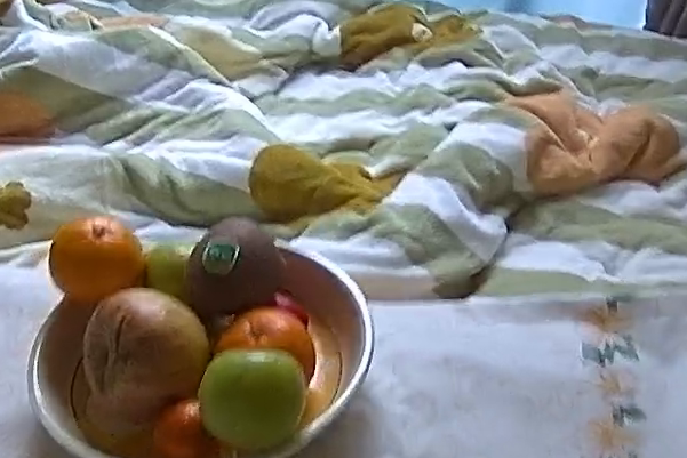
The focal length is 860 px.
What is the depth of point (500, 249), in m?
0.905
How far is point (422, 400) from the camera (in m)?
0.481
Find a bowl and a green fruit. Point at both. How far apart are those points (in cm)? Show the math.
Bowl: pixel (320, 288), depth ~ 52.0 cm
Green fruit: pixel (250, 396), depth ~ 40.4 cm
Offset in the image plane ~ 6.2 cm
Depth offset = 52.0 - 40.4 = 11.6 cm
Straight-line distance = sqrt(offset in the image plane**2 + depth offset**2) = sqrt(6.2**2 + 11.6**2) = 13.2 cm
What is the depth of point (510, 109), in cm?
100.9
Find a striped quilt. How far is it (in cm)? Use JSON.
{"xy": [447, 144], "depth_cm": 93.6}
